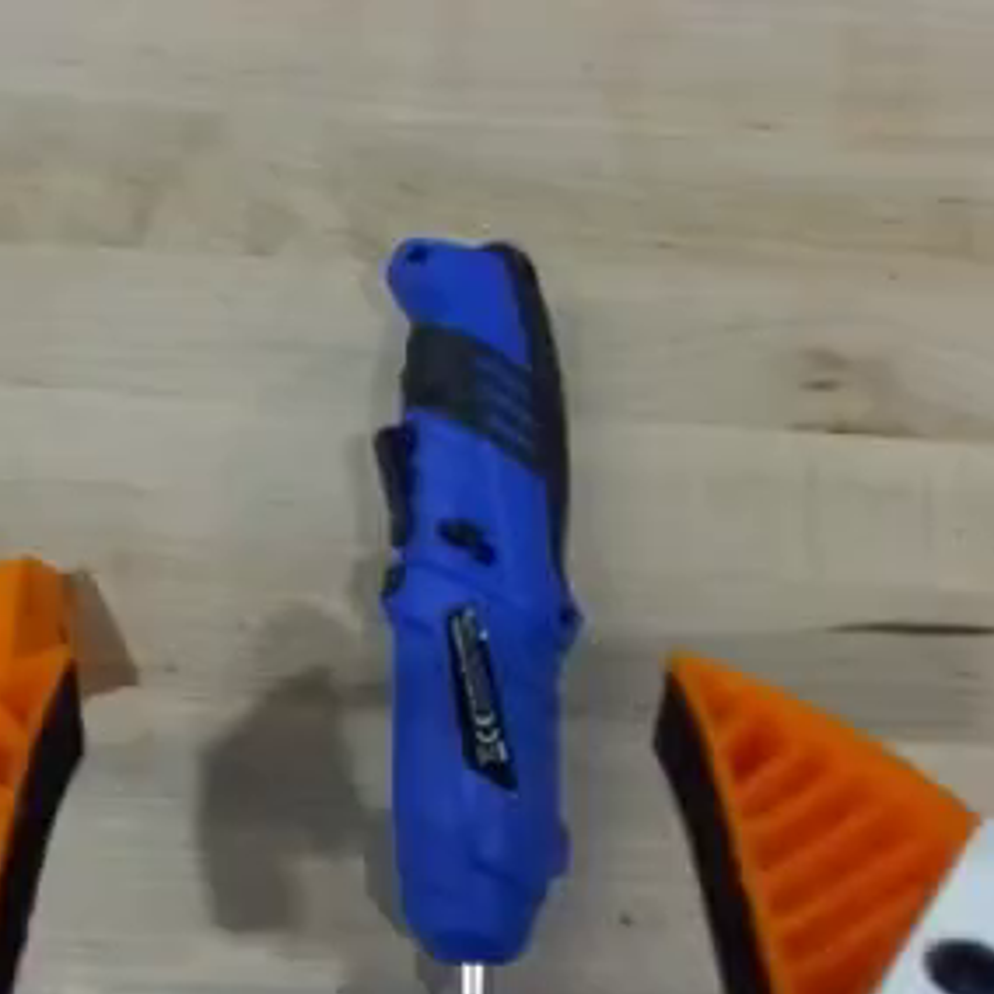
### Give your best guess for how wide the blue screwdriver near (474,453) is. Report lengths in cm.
5.3 cm

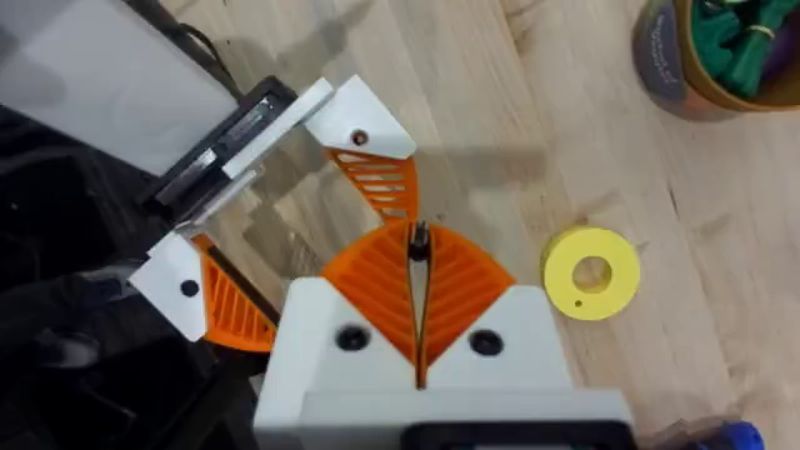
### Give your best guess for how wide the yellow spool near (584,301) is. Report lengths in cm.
8.9 cm

